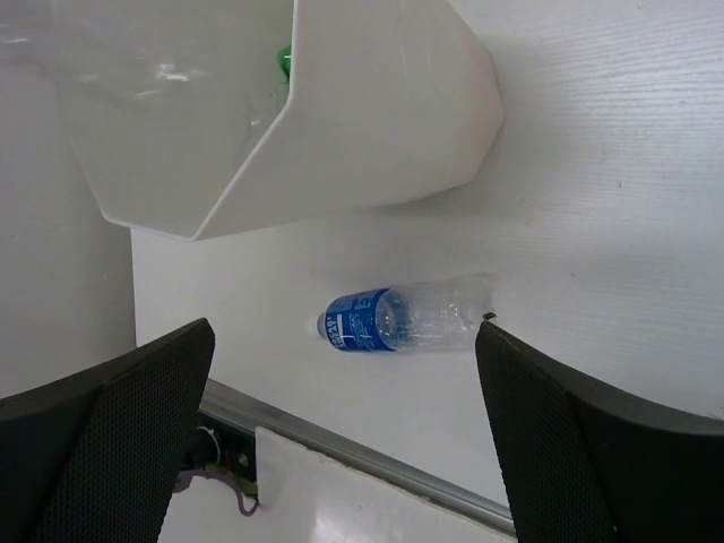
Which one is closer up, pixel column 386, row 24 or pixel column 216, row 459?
pixel column 386, row 24
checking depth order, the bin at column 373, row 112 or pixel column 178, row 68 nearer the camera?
bin at column 373, row 112
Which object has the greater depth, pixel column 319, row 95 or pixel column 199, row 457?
pixel column 199, row 457
